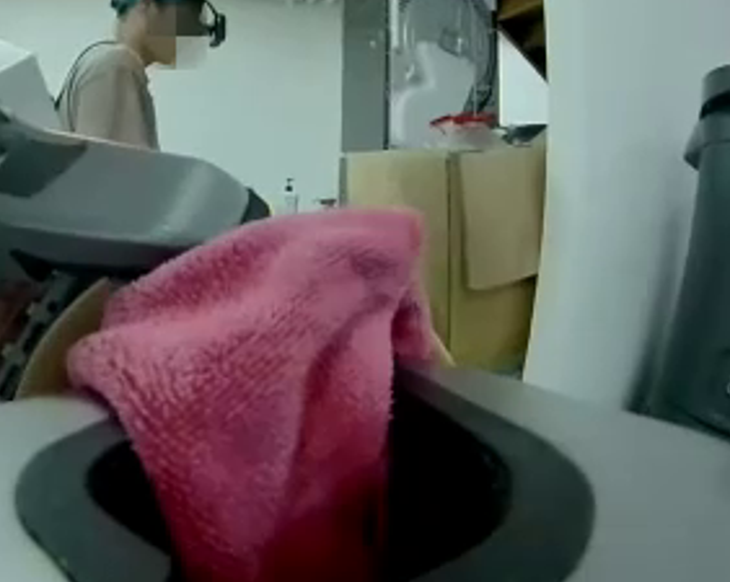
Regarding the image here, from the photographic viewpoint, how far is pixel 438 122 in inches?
44.31

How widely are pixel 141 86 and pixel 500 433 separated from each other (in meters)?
0.81

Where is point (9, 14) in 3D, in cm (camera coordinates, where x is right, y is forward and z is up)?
(-312.2, 195.4, 219.1)

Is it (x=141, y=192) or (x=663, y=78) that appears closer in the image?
(x=141, y=192)

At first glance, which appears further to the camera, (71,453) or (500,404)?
(500,404)

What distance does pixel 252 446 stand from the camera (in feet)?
0.27

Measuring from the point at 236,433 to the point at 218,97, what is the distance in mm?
3336

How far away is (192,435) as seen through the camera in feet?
0.24

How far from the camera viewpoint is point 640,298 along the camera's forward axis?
837mm

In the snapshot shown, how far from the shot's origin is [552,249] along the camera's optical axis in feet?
2.42

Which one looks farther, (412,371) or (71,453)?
(412,371)

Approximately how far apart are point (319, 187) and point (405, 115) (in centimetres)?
201.7

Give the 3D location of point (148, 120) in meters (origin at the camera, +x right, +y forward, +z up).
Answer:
(-0.418, 0.626, 0.311)

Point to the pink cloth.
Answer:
(267, 394)

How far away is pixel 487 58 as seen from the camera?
141.3 cm

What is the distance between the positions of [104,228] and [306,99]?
11.055 feet

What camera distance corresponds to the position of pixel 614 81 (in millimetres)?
616

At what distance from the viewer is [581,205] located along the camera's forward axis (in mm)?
672
